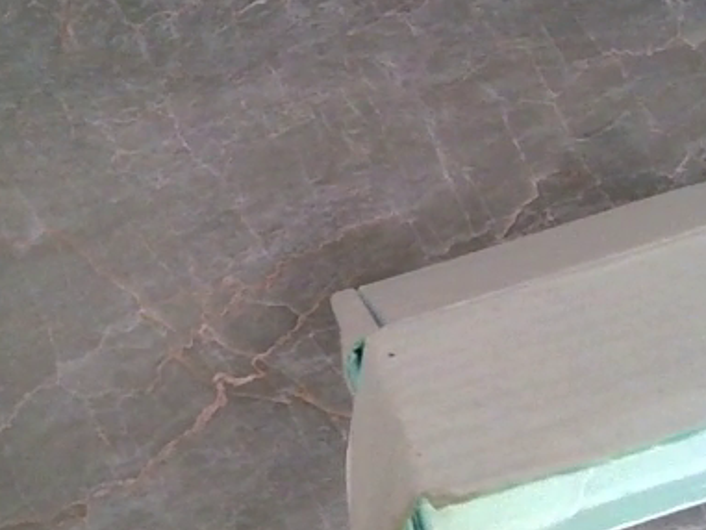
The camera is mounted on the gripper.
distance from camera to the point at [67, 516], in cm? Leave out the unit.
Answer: 20.8
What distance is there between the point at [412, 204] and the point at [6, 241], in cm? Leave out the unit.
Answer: 11.4
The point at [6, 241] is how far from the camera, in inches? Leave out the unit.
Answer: 8.1
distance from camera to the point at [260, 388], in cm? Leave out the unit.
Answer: 20.9
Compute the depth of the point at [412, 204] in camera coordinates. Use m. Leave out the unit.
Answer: 0.208
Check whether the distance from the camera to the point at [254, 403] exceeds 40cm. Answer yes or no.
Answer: no
